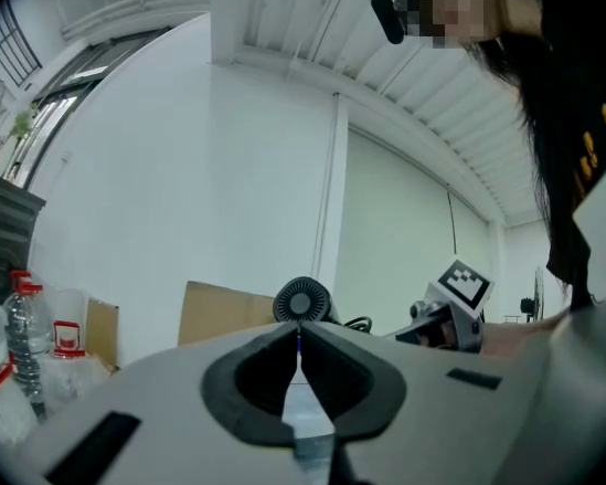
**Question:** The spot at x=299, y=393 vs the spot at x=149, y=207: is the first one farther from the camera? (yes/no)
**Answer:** no

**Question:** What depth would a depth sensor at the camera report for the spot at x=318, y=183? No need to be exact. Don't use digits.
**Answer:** nine hundred fifty-one millimetres

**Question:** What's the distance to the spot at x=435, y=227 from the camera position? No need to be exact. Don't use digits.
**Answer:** one thousand five hundred sixteen millimetres

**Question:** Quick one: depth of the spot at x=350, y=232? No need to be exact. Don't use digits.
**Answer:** one thousand one hundred forty-six millimetres

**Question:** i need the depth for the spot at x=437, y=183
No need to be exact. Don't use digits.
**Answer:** one thousand seven hundred six millimetres

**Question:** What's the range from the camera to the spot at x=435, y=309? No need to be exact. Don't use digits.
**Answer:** one hundred forty-three millimetres

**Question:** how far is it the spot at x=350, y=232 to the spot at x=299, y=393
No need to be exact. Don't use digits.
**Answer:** nine hundred seventy-three millimetres

